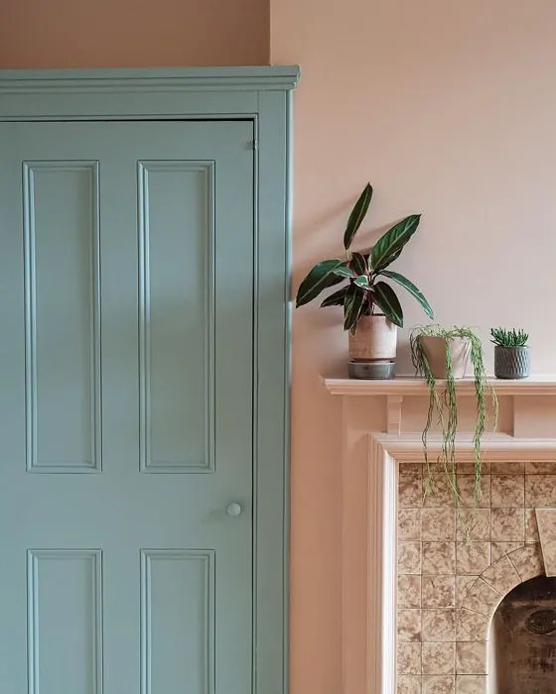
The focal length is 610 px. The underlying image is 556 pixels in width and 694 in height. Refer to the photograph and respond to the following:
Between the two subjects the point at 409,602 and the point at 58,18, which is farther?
the point at 58,18

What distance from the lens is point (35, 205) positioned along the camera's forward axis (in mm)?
1725

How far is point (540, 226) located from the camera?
67.1 inches

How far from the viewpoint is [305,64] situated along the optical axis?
5.56 ft

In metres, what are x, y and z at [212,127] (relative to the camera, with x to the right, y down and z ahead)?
(-0.18, -0.61, 1.69)

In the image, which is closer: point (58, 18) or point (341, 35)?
point (341, 35)

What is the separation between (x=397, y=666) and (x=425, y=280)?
42.9 inches

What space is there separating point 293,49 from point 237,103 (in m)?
0.22

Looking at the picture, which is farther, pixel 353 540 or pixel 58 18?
pixel 58 18

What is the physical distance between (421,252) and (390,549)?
2.72ft

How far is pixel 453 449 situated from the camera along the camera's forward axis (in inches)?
63.4

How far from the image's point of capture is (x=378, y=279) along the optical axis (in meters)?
1.74

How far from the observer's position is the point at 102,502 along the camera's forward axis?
173 cm

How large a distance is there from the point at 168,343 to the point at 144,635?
84 cm

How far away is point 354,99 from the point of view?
1699 millimetres

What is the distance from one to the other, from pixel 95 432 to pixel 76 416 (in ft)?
0.23

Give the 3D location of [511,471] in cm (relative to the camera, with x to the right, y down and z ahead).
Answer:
(65, 35, 169)

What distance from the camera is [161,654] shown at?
68.4 inches

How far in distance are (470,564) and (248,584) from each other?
24.6 inches

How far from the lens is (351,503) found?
5.54ft

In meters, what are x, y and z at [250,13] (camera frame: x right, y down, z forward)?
(-0.09, -1.08, 1.97)
